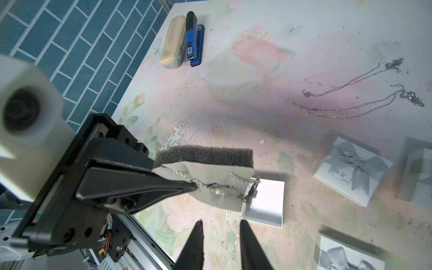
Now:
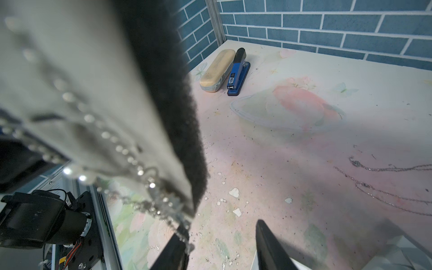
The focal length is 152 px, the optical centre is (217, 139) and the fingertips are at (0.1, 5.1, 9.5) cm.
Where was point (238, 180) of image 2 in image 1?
[220, 140]
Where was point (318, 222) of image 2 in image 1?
[285, 149]
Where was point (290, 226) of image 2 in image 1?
[266, 159]
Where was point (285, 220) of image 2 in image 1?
[262, 157]
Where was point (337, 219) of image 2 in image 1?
[298, 141]
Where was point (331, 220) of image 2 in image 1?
[294, 144]
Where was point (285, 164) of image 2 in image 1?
[254, 114]
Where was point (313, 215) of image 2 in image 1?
[281, 145]
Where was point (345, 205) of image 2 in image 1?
[303, 129]
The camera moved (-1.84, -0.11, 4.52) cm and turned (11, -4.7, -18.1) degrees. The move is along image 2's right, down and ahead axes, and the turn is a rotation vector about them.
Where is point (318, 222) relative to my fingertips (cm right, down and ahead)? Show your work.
Same point in image 1: (285, 149)
Lens distortion: small
Corrected for the turn = (285, 149) rotated by (-11, 4.7, 18.1) degrees = (292, 205)
Shift in x = 292 - 318 = -26 px
Pixels from centre = 292 - 217 = 75 px
Depth = (focal length * move right - pixels from centre * move ahead) / shift = (152 * (-1.84) - 75 * 4.52) / (-26) = (-279.68 - 339) / (-26) = -618.68 / (-26) = 23.8 cm
Right of the camera ≈ 15.7 cm
Down from the camera ≈ 12.1 cm
Offset = (right, down, depth) - fingertips = (15.7, 12.1, 23.8) - (0.1, 5.1, 9.5) = (15.6, 7.0, 14.3) cm
Would closing now pinch that exact spot? no
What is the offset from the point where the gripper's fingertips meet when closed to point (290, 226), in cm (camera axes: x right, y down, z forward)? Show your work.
Same point in image 1: (266, 159)
Lens distortion: small
Corrected for the turn = (266, 159) rotated by (-11, 4.7, 18.1) degrees = (269, 208)
Shift in x = 269 - 290 = -21 px
Pixels from centre = 269 - 217 = 52 px
Depth = (focal length * move right - pixels from centre * move ahead) / shift = (152 * (-1.84) - 52 * 4.52) / (-21) = (-279.68 - 235.04) / (-21) = -514.72 / (-21) = 24.5 cm
Right of the camera ≈ 11.7 cm
Down from the camera ≈ 13.0 cm
Offset = (right, down, depth) - fingertips = (11.7, 13.0, 24.5) - (0.1, 5.1, 9.5) = (11.6, 7.9, 15.0) cm
Would closing now pinch that exact spot? no
